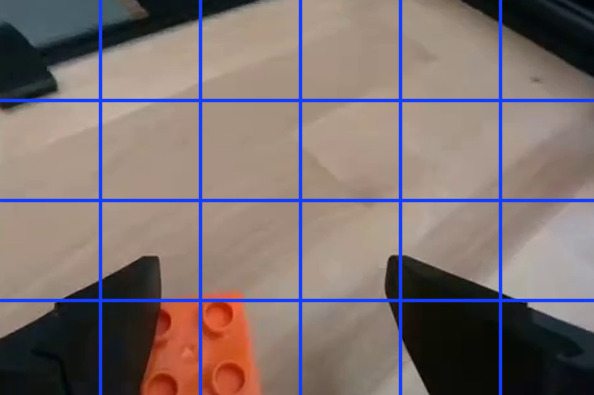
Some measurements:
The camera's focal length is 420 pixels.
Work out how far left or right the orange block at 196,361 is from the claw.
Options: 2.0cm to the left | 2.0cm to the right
2.0cm to the left
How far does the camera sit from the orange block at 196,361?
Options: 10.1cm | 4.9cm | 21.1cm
10.1cm
